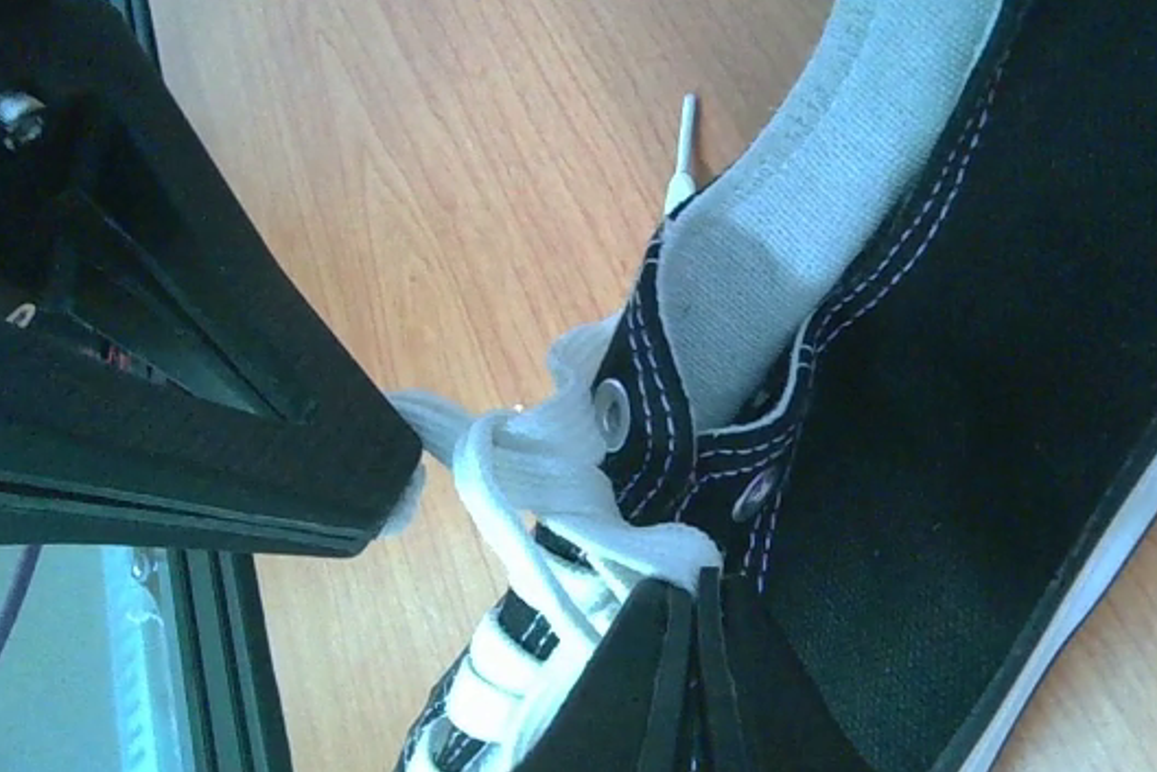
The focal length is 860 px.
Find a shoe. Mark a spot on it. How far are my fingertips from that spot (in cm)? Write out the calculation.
Where the fingertips would meet: at (692, 619), depth: about 9.5 cm
Shoe: at (913, 370), depth: about 11.9 cm
Forward = object depth - fingertip depth = 11.9 - 9.5 = 2.4 cm
Right of the fingertips: about 3.1 cm
Down from the fingertips: about -2.6 cm
Distance = sqrt(forward^2 + right^2 + down^2) = sqrt(2.4^2 + 3.1^2 + (-2.6)^2) = 4.7 cm
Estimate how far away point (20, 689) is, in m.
0.477
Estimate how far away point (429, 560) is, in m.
0.237
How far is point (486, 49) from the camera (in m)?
0.245
